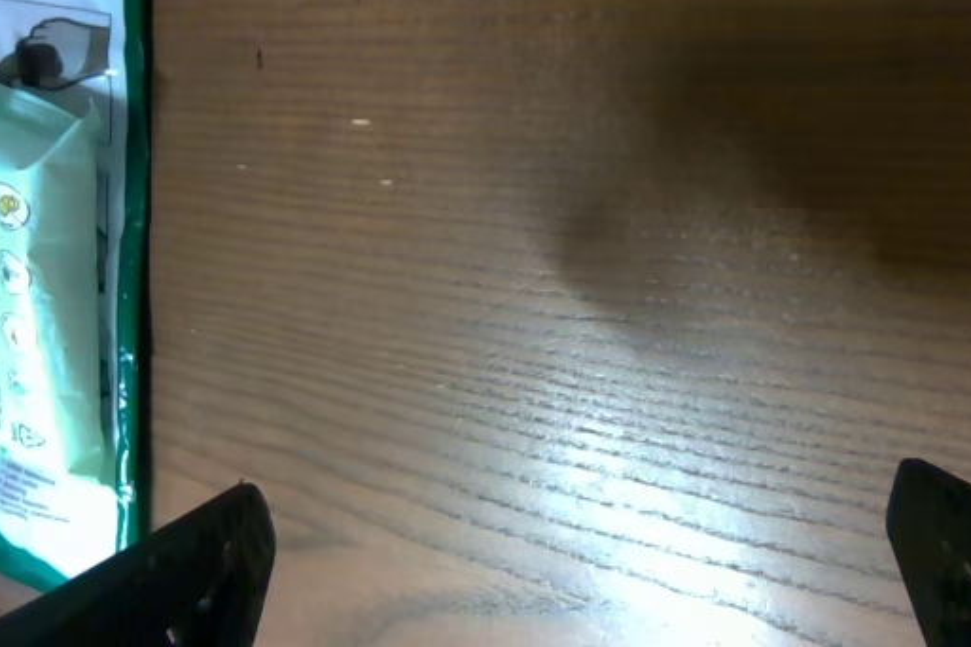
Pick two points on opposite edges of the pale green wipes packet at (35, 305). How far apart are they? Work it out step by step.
Real span ≈ 11.9 cm
Edges: (35, 97), (35, 466)
Span in pixels = 466 − 97 = 369 px
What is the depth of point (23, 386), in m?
0.185
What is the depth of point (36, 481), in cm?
21.8
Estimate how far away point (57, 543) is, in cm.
22.2
